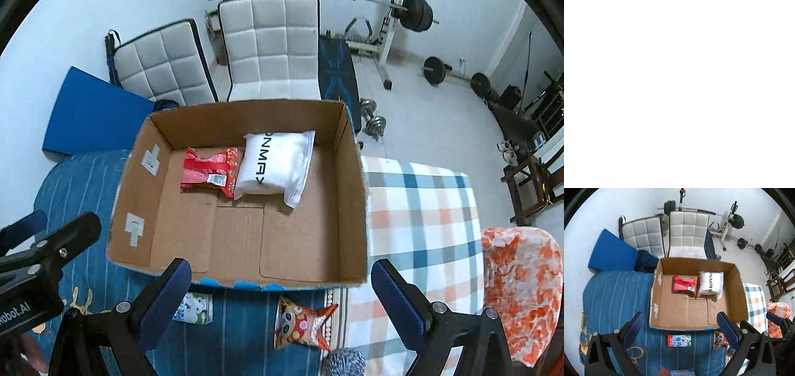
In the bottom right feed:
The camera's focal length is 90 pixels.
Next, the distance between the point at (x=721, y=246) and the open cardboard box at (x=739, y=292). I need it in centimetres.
173.4 cm
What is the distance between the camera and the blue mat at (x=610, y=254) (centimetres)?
46.4 cm
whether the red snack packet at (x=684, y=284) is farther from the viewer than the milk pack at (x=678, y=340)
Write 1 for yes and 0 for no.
1
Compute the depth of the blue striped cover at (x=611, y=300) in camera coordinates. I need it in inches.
13.1 in
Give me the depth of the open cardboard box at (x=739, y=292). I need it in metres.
0.311 m
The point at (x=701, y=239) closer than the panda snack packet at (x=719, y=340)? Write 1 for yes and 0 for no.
0
